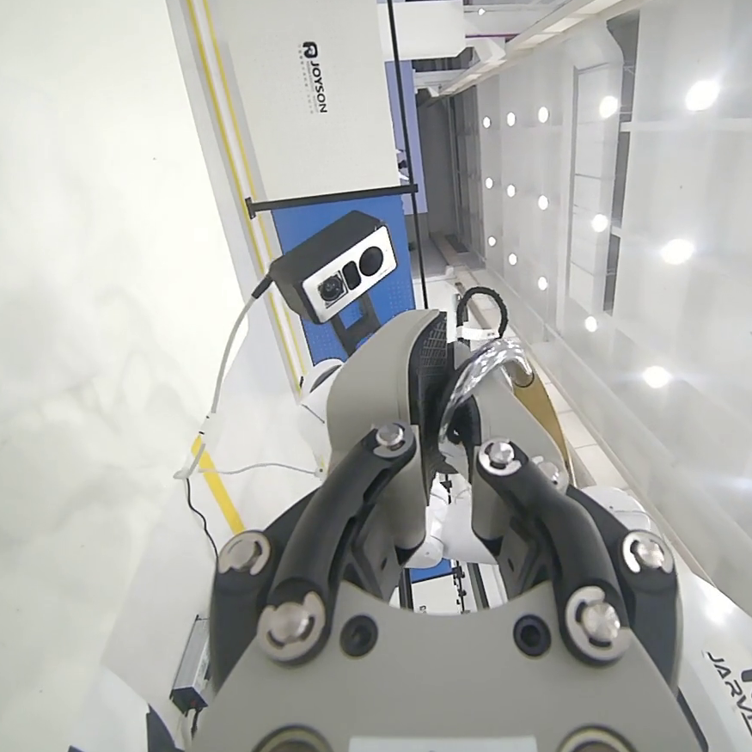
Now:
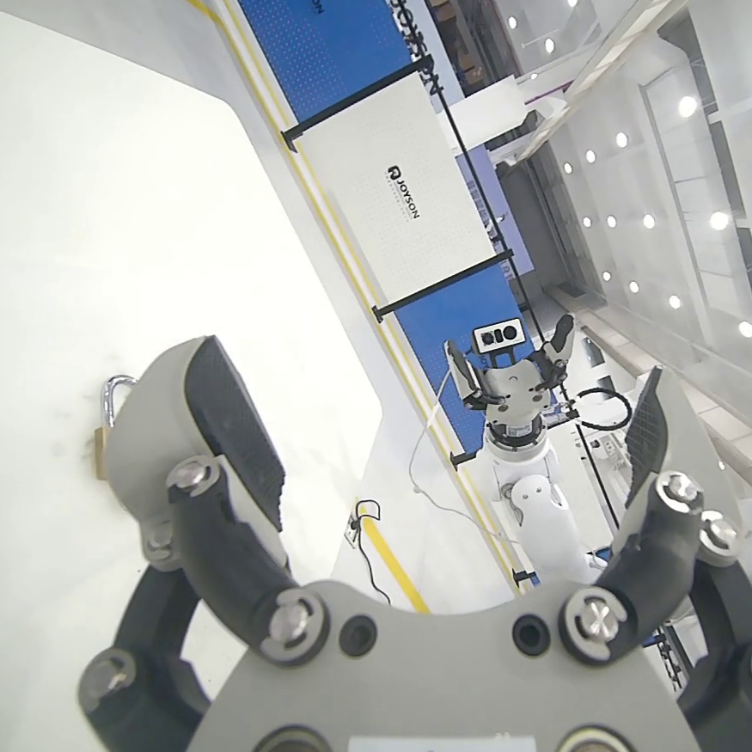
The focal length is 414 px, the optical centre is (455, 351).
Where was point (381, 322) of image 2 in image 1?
[253, 219]
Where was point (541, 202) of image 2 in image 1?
[451, 146]
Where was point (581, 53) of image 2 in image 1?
[533, 10]
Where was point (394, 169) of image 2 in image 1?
[310, 46]
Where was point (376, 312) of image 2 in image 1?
[250, 205]
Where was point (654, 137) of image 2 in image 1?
[571, 123]
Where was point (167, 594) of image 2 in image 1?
on the gripper
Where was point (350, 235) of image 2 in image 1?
[236, 105]
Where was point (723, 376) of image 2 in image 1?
[561, 359]
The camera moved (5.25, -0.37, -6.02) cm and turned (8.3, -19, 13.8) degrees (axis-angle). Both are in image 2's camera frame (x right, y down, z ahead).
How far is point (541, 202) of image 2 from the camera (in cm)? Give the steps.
In image 1: (451, 146)
Lens distortion: small
Without the rotation = (451, 146) rotated by (-8.3, 19, -13.8) degrees = (546, 201)
Parallax in x = 546 − 541 = 5 px, too small to triangulate
Estimated depth ≈ 828.1 cm
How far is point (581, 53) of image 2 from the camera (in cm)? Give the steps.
In image 1: (533, 10)
Lens distortion: too large to triangulate
Estimated depth ≈ 613.1 cm
